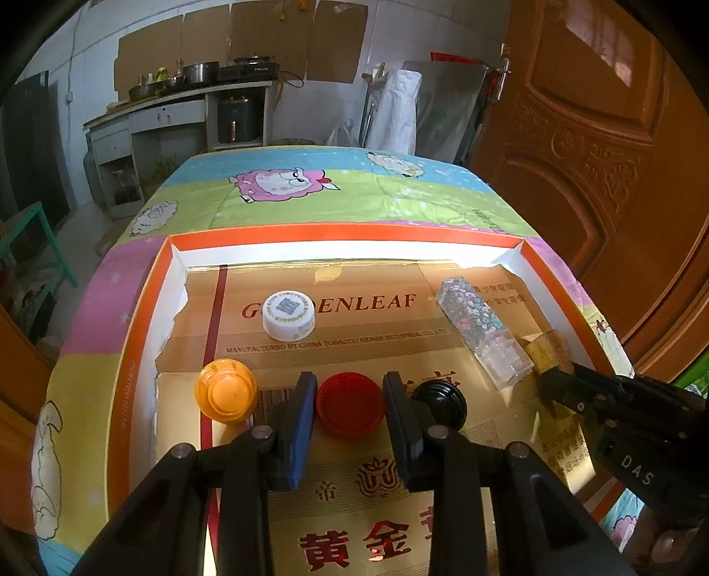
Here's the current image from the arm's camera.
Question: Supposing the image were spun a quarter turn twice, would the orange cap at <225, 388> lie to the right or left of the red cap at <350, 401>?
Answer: Right

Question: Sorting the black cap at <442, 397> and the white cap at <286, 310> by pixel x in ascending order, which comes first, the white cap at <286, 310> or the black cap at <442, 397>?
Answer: The white cap

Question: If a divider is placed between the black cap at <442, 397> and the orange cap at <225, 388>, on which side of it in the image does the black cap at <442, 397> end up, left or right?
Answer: Right

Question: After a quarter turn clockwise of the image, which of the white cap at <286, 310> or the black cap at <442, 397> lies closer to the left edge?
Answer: The black cap

